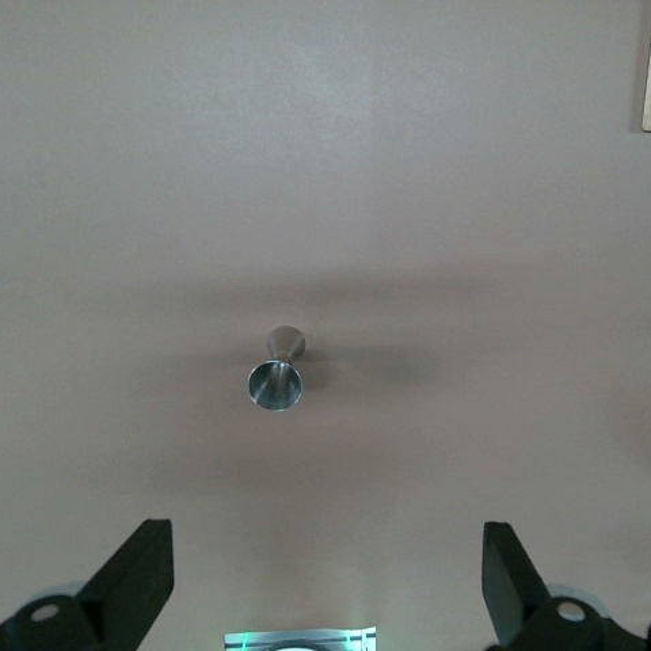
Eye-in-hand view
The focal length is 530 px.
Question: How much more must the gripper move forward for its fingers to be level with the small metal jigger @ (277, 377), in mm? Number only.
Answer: 300

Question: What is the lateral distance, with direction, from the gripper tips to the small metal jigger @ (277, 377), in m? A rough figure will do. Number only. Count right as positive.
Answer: -0.07

